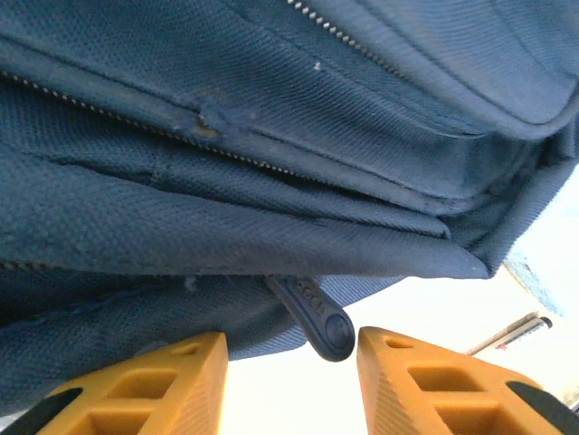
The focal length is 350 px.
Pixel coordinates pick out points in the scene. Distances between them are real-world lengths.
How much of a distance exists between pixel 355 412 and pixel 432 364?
0.14 metres

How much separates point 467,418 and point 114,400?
0.06 meters

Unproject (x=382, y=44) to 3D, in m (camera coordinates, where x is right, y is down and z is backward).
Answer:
(0.019, -0.033, -0.068)

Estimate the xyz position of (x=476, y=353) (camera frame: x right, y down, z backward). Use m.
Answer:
(0.122, 0.088, -0.223)

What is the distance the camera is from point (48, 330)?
6.8cm

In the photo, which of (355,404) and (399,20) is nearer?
(399,20)

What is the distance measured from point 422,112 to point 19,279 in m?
0.09

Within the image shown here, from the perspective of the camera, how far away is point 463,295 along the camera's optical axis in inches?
8.14

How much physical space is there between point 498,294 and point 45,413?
0.24 meters

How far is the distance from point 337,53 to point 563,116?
81 millimetres

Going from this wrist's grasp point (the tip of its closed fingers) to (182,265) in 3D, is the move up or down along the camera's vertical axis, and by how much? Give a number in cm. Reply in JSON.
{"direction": "up", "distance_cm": 2.5}

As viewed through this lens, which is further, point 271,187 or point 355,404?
point 355,404

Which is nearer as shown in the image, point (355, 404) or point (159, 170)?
point (159, 170)

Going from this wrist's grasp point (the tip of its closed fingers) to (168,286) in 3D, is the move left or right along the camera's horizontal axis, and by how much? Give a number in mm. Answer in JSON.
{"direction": "left", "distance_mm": 28}

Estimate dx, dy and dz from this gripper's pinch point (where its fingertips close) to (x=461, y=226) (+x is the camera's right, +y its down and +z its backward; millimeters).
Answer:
(56, -31, -20)

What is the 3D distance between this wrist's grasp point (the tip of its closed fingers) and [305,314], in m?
0.02

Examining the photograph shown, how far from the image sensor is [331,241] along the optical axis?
8.0 centimetres

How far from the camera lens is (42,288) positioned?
0.07 m

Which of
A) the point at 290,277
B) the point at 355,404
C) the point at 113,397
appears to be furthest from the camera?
the point at 355,404

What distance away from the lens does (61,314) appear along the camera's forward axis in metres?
0.07

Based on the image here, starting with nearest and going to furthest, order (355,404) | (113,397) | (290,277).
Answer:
(113,397)
(290,277)
(355,404)

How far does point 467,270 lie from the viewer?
0.343ft

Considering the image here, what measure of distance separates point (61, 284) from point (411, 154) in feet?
0.28

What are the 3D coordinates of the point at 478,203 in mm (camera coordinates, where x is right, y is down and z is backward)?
(62, -4, -114)

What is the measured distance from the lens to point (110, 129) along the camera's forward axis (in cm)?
6.2

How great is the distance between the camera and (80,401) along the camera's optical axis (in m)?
0.06

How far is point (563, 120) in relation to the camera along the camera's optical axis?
10.5 cm
